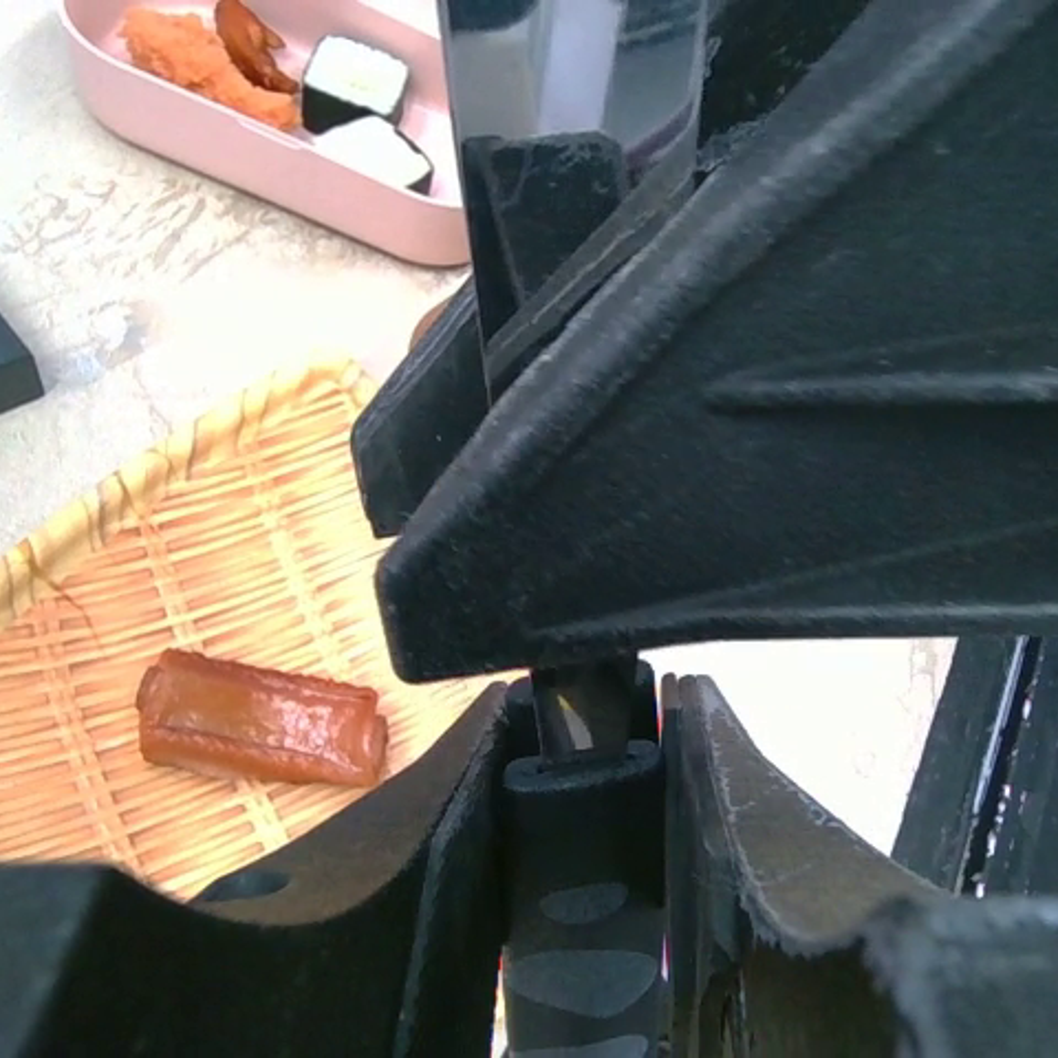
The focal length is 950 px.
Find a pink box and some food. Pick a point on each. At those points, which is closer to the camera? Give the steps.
Pink box: at (263, 159), depth ≈ 37.6 cm
Food: at (236, 721), depth ≈ 28.7 cm
Depths: 28.7 < 37.6
Closer: food
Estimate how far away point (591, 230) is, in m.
0.085
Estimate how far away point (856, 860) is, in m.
0.080
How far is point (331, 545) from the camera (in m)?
0.330
